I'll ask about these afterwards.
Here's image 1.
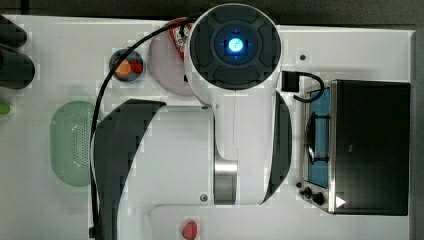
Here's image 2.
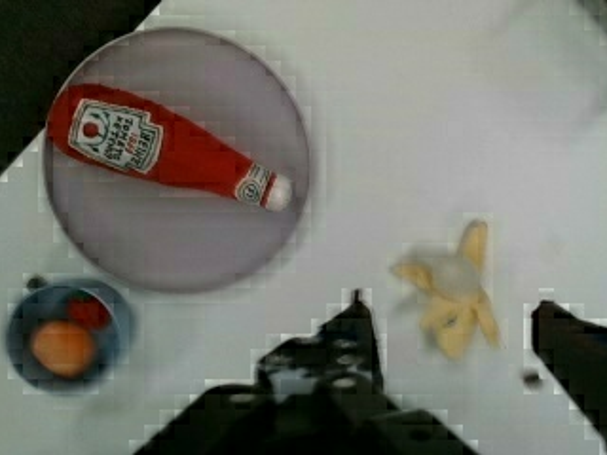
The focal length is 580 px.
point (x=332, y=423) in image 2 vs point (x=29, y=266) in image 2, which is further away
point (x=29, y=266) in image 2
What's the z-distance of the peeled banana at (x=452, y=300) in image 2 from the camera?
0.566 m
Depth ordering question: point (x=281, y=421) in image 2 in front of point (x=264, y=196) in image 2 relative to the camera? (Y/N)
Y
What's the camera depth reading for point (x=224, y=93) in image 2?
0.582 m
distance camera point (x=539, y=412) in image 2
0.560 m
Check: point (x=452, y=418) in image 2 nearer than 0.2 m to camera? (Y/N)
N
